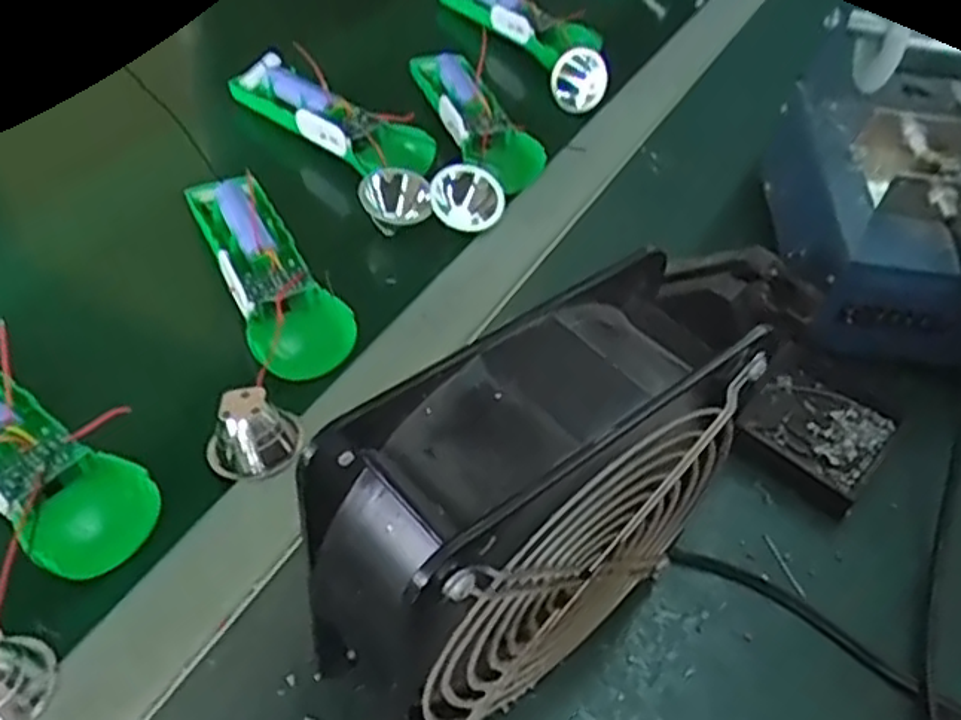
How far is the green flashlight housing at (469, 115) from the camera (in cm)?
53.5
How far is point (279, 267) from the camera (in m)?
0.43
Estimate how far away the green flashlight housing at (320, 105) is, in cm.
52.6
